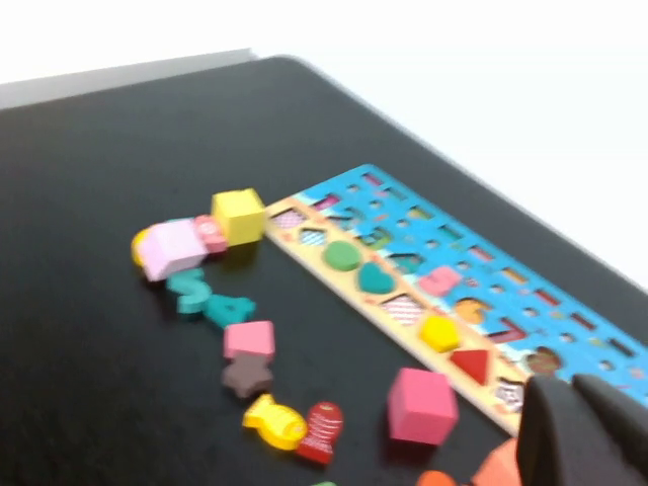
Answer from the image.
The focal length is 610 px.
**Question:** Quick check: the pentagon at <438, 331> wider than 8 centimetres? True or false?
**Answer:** False

